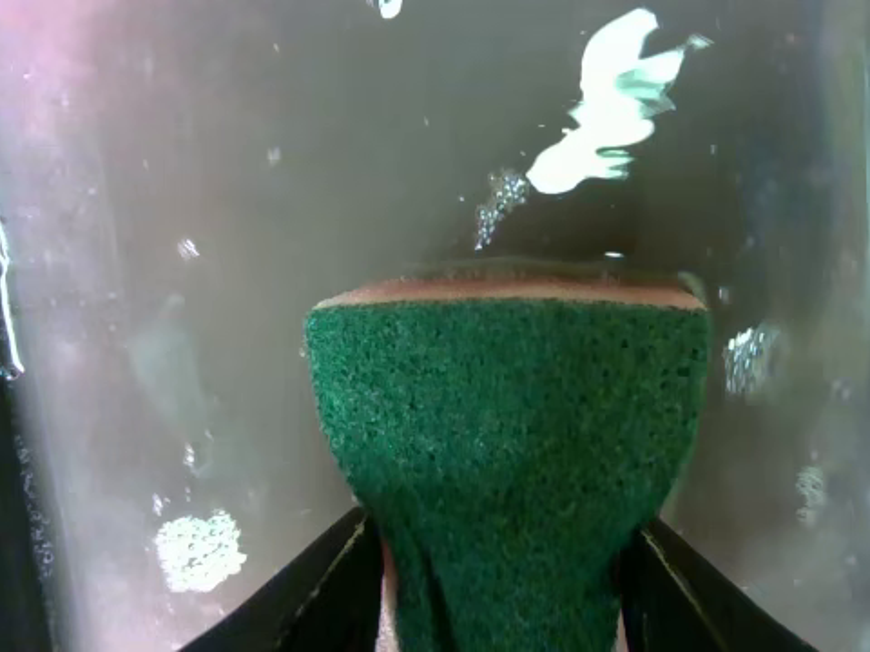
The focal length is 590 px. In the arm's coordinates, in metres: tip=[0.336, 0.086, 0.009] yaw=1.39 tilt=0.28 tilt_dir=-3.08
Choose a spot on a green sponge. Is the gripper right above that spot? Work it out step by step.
Green sponge: at (510, 406)
Going straight down, the gripper lands at: (497, 539)
Error right in the image ≈ 0.003 m
Error up in the image ≈ 0.027 m
Image right, in the arm's axes = (cos(yaw), sin(yaw)) = (cos(1.39), sin(1.39)) = (0.180, 0.984)
Image up, in the arm's axes = (-sin(yaw), cos(yaw)) = (-0.984, 0.180)
Move = error right × image right + error up × image up = 0.003 × (0.180, 0.984) + 0.027 × (-0.984, 0.180) = (-0.026, 0.008) m
New position = tip + move = (0.336, 0.086) + (-0.026, 0.008) = (0.310, 0.094) m
Distance to move = √((-0.026)² + 0.008²) = 0.027 m
Lined up (within 0.02 m)? 0.027 ≥ 0.02, so no
